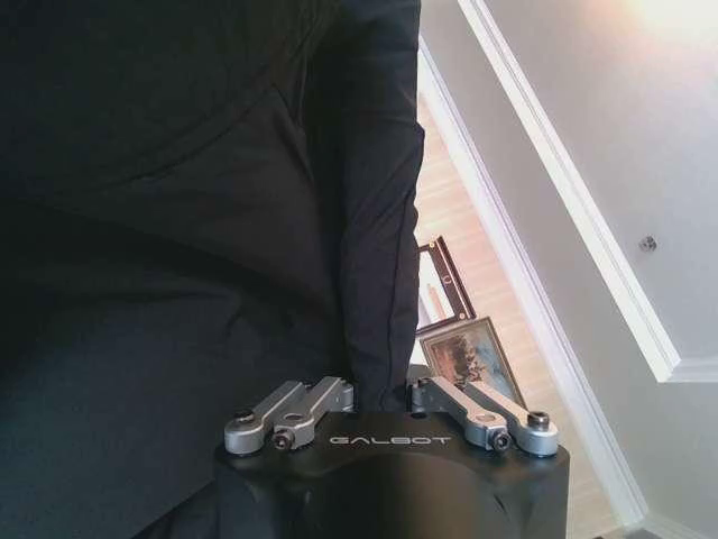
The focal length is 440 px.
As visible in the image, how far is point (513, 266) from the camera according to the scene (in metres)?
3.786

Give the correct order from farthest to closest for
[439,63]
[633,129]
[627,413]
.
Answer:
[439,63], [627,413], [633,129]

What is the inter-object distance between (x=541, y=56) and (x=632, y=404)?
2.366m

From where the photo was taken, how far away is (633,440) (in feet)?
10.101

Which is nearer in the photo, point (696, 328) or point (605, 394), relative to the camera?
point (696, 328)

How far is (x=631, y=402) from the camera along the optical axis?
2934mm

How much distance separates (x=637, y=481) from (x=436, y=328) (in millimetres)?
1843

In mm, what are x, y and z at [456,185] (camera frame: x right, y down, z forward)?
(939, -791, 4023)

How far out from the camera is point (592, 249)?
9.025 ft

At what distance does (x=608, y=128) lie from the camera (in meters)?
2.374

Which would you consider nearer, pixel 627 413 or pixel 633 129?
pixel 633 129

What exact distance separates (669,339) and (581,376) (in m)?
1.057

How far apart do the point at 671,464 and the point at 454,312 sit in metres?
1.723

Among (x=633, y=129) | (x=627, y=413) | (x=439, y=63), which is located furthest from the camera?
(x=439, y=63)

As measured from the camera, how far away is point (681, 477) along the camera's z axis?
105.11 inches

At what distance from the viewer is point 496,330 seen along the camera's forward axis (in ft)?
12.008

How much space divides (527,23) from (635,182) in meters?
1.249

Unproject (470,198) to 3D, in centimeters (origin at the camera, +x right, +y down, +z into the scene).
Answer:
(106.2, -67.2, 398.2)

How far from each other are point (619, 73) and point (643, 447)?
243.0 cm

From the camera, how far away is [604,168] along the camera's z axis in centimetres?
253.5

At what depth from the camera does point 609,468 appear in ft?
10.900

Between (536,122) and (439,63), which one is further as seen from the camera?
(439,63)

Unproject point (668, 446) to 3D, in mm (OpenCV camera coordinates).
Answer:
(1945, 1078, 2686)
